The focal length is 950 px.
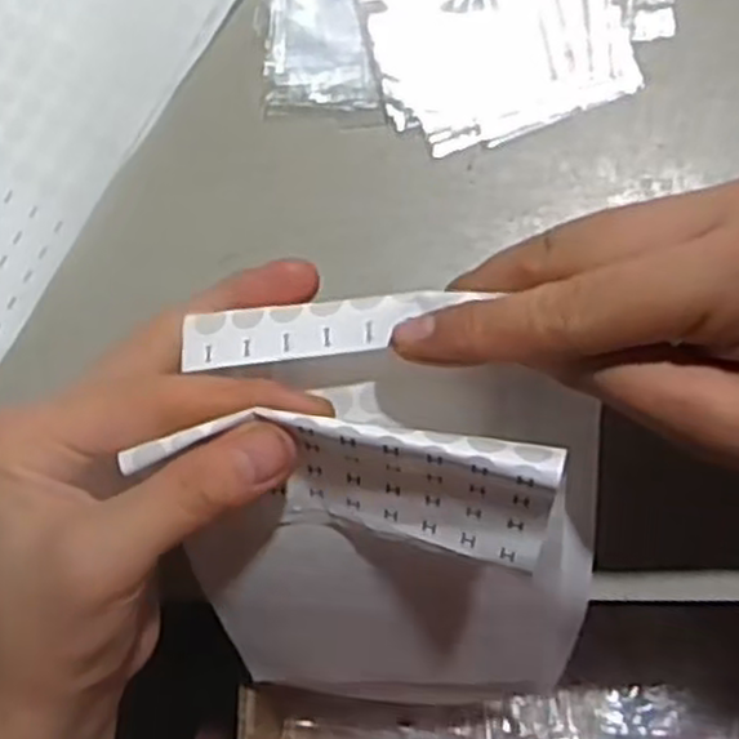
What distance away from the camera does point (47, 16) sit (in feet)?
1.25

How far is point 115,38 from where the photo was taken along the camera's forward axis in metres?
0.38

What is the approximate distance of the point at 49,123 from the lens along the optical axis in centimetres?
37.3

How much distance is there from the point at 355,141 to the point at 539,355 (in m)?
0.14

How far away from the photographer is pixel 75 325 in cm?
36.2

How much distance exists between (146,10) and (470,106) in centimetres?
13.1

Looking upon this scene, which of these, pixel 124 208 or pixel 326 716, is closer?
pixel 124 208

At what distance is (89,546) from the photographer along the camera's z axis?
246 mm

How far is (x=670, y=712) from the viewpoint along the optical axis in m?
0.44

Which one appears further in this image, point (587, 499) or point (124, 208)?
point (124, 208)

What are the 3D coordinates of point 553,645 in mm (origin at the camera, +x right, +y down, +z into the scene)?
(69, 104, 358)

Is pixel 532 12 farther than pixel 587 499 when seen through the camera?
Yes

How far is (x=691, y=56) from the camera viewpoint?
36.4 centimetres

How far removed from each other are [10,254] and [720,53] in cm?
27.2

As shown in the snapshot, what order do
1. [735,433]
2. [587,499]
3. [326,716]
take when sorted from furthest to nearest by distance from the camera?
[326,716] → [587,499] → [735,433]

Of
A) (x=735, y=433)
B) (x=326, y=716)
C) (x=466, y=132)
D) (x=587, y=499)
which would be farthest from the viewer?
(x=326, y=716)

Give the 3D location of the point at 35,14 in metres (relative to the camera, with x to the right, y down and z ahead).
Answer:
(-0.134, -0.140, 0.380)

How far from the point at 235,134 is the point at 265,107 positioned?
0.049ft

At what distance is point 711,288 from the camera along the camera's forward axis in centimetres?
23.4

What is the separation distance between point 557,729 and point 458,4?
12.66 inches

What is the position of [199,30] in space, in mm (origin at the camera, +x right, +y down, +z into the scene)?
(-67, -130, 373)

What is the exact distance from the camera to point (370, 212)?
36.7 centimetres

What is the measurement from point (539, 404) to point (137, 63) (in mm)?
207
